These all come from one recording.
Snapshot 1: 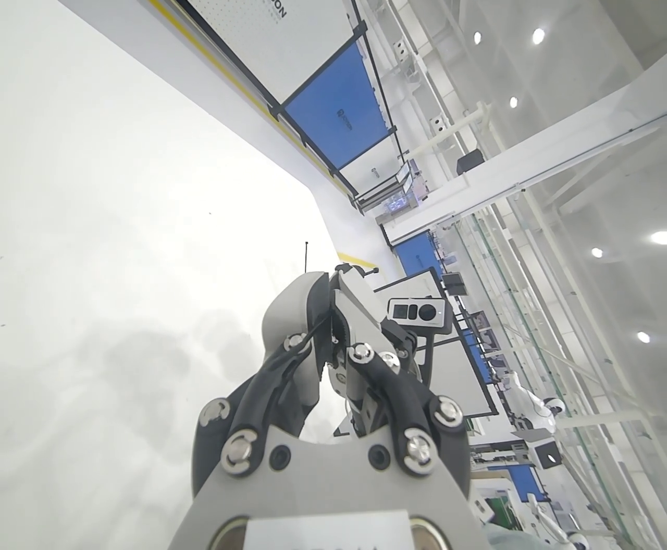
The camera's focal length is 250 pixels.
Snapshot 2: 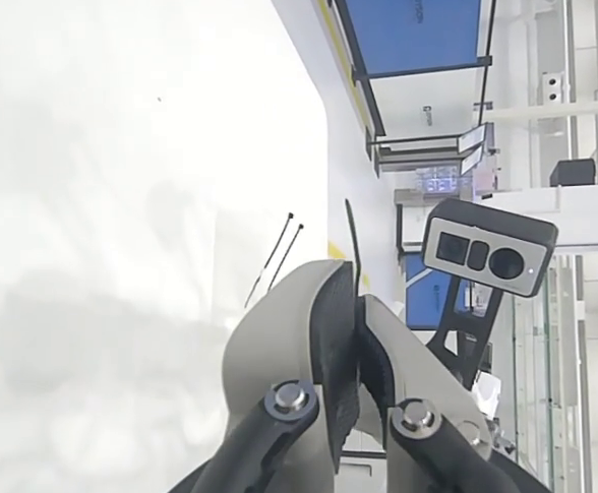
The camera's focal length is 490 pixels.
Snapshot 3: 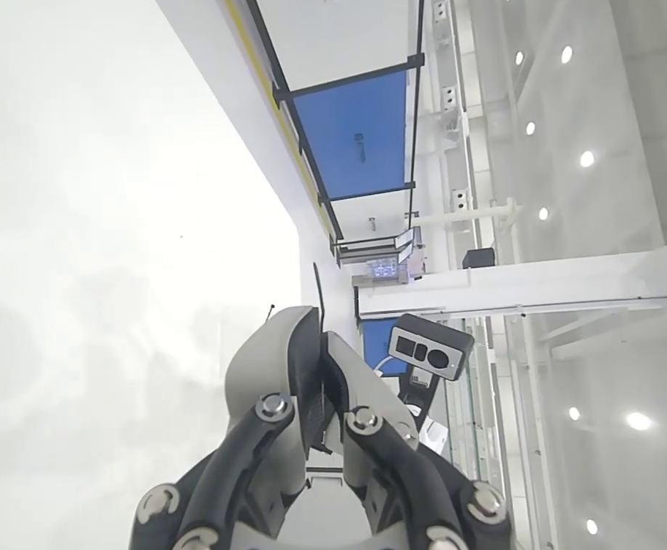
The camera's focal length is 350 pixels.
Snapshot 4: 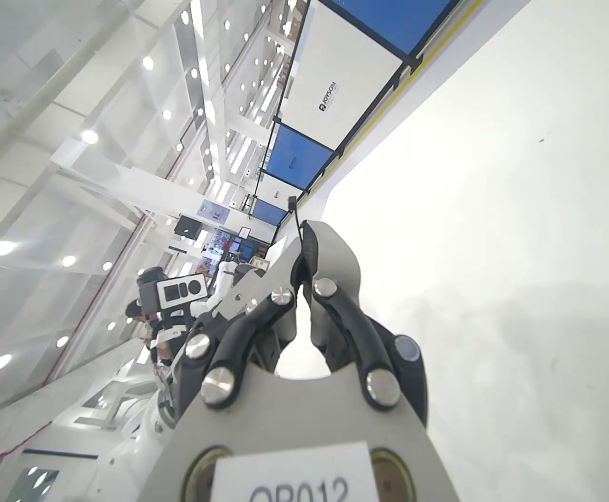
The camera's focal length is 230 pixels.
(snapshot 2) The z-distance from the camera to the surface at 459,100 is 339 centimeters.
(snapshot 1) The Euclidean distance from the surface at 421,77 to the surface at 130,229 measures 544 centimeters.
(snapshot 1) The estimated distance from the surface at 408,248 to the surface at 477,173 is 149 centimeters.
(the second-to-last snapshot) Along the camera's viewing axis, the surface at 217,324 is 40 centimeters out.
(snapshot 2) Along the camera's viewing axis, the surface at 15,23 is 24 centimeters out.
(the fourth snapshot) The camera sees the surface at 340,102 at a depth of 256 centimeters.
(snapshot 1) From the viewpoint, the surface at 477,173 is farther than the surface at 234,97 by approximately 179 centimeters.
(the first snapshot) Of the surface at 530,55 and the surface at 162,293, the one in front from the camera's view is the surface at 162,293.
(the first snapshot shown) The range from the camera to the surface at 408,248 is 435 centimeters.
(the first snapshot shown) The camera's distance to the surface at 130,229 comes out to 23 centimeters.
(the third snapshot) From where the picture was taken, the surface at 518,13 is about 515 centimeters away.
